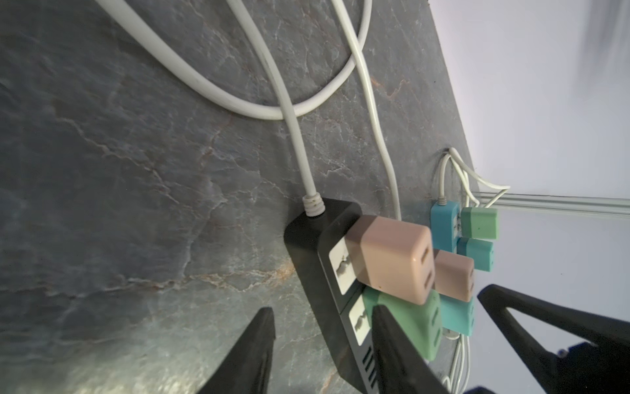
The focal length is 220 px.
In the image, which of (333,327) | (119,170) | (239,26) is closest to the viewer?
(119,170)

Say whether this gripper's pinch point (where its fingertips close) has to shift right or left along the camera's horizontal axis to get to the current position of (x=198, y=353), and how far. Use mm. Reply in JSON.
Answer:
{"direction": "left", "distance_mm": 61}

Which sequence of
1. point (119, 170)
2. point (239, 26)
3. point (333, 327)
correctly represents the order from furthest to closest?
1. point (333, 327)
2. point (239, 26)
3. point (119, 170)

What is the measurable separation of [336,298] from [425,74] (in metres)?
0.308

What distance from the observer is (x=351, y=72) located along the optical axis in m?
0.190

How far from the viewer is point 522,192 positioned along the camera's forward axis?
0.676 metres

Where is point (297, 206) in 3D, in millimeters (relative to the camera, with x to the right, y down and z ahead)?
(-15, 8, 155)

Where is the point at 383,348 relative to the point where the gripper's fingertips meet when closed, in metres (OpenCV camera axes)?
(0.023, 0.001, -0.016)

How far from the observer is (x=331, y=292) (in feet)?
0.456

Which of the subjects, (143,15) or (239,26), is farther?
(239,26)

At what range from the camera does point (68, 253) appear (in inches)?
3.12

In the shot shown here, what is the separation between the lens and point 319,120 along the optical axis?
0.543ft

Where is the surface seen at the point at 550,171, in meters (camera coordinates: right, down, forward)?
(0.586, -0.053, 0.560)

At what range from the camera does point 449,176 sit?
0.417 metres

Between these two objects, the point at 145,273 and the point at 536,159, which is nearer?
the point at 145,273

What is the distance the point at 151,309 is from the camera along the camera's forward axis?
98mm

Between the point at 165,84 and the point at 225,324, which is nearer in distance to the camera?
the point at 165,84

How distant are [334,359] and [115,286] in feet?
0.558

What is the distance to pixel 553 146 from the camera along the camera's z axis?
1.609 ft

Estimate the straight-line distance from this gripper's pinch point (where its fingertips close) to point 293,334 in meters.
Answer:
0.081

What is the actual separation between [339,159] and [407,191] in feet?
0.468

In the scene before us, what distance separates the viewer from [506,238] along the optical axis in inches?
26.87

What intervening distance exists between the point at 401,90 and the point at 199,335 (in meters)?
0.280

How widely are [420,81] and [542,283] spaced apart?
677mm

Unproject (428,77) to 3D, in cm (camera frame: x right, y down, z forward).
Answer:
(15.5, -15.4, 31.5)

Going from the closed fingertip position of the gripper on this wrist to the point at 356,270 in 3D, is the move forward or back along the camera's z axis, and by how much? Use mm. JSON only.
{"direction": "forward", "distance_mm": 55}

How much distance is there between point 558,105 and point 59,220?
646 millimetres
